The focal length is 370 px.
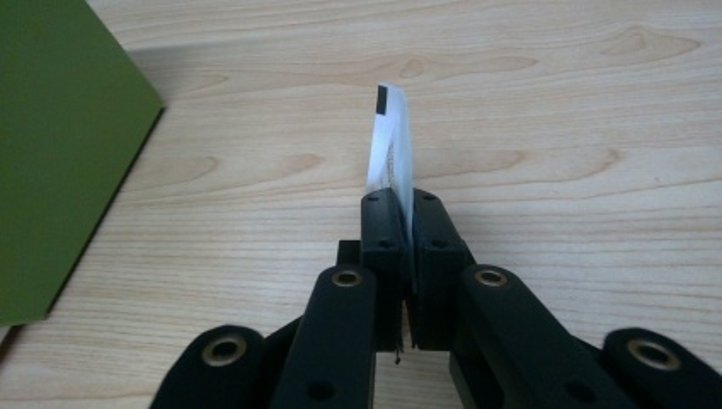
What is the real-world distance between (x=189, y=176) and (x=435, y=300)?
0.138 meters

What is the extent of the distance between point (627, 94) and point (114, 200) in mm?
230

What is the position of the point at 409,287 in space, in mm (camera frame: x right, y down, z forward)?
(11, 19, 83)

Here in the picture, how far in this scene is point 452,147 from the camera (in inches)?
6.04

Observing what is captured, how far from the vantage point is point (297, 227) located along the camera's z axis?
145 mm

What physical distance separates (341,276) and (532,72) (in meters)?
0.147

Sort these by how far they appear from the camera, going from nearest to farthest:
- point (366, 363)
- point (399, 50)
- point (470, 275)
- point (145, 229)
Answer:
point (366, 363), point (470, 275), point (145, 229), point (399, 50)

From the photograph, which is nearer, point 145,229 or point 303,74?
point 145,229

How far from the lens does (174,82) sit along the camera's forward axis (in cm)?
21.8

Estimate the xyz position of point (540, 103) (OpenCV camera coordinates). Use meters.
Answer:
(0.078, -0.043, 0.158)

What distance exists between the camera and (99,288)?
0.146 metres

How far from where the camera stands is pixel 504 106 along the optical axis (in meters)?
0.161

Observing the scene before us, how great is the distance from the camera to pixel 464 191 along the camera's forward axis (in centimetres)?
14.1

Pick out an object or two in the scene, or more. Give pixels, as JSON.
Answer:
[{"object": "thin white packet", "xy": [392, 145]}]

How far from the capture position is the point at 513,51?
0.179 m

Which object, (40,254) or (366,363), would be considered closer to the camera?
(366,363)

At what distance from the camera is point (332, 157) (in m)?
0.162

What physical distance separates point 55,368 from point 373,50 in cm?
19.6
